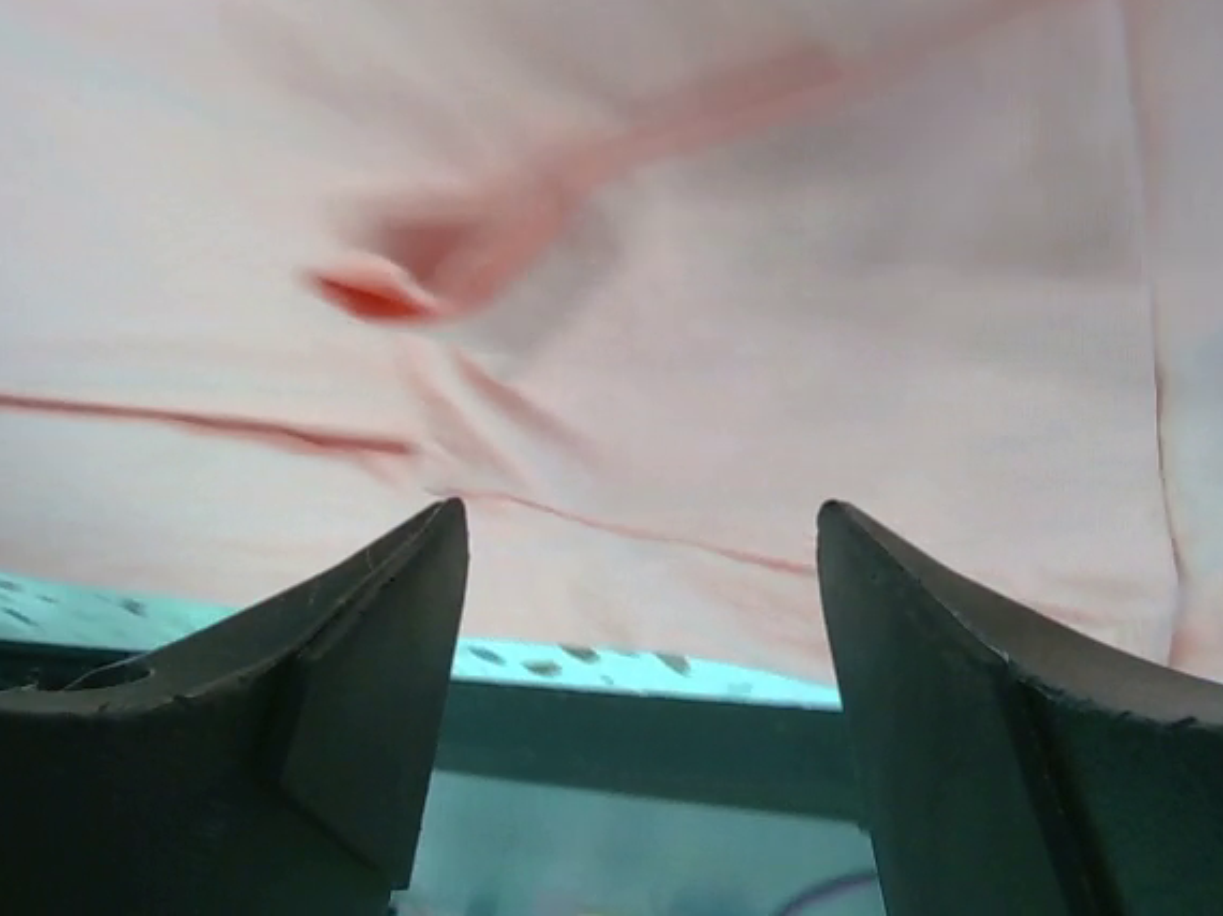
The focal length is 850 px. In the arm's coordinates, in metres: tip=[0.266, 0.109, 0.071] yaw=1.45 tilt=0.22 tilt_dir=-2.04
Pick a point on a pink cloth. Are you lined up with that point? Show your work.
Pink cloth: pixel (657, 219)
Going straight down, the gripper lands at: (704, 275)
Offset right in the image ≈ -0.011 m
Offset up in the image ≈ 0.014 m
Image right, in the arm's axes = (cos(yaw), sin(yaw)) = (cos(1.45), sin(1.45)) = (0.121, 0.993)
Image up, in the arm's axes = (-sin(yaw), cos(yaw)) = (-0.993, 0.121)
Move = offset right × image right + offset up × image up = -0.011 × (0.121, 0.993) + 0.014 × (-0.993, 0.121) = (-0.015, -0.009) m
Target = tip + move = (0.266, 0.109) + (-0.015, -0.009) = (0.251, 0.100) m
Length of the move = √((-0.015)² + (-0.009)²) = 0.017 m
Lined up (within 0.02 m)? 0.017 < 0.02, so yes
